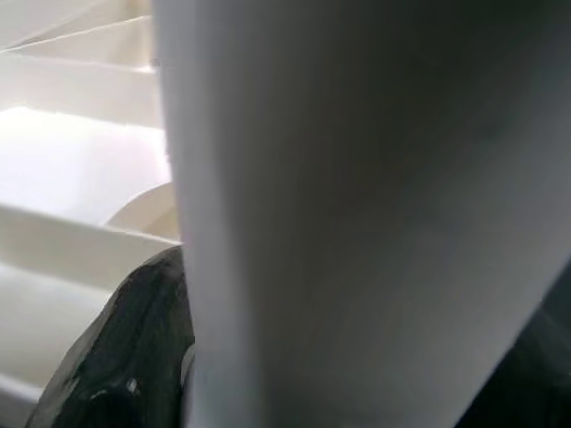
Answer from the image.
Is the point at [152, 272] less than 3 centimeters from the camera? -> no
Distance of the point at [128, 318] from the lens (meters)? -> 0.064
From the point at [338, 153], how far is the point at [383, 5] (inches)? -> 0.6
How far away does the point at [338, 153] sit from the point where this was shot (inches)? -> 1.9
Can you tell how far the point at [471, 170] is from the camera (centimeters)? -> 4.9
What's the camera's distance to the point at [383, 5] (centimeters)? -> 4.0
